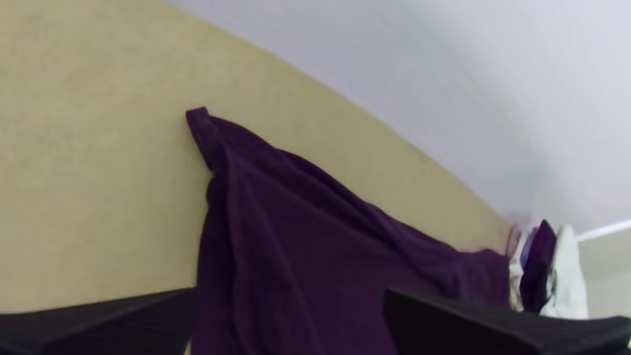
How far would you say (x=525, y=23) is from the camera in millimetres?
355

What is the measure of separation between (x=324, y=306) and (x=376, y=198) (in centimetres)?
15.5

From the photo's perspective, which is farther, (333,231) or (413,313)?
(333,231)

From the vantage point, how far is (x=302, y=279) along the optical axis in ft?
0.944

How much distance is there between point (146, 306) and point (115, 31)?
0.308 metres

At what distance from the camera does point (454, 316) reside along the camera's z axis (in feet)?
0.220

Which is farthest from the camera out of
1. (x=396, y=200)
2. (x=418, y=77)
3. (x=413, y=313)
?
(x=418, y=77)

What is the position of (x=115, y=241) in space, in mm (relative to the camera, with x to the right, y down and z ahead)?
(-147, 44, 210)

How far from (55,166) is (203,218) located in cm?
13.0

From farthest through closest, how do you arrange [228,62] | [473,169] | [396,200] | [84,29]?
[473,169] → [396,200] → [228,62] → [84,29]

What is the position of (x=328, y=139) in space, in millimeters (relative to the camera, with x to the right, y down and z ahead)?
(15, -44, 383)

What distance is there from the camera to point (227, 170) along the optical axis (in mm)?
271

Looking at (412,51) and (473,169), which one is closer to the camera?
(412,51)

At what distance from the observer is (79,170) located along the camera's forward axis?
20.9cm

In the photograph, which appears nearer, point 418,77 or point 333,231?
point 333,231

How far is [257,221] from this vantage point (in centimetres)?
26.6

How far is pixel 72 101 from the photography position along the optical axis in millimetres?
220

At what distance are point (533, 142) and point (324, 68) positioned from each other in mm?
429

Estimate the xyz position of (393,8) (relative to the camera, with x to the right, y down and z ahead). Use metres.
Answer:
(0.103, -0.222, 0.388)

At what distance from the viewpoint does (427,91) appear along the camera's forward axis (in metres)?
0.502

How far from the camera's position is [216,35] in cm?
33.9

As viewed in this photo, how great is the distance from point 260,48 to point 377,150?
0.196 metres

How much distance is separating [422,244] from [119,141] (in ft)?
1.194
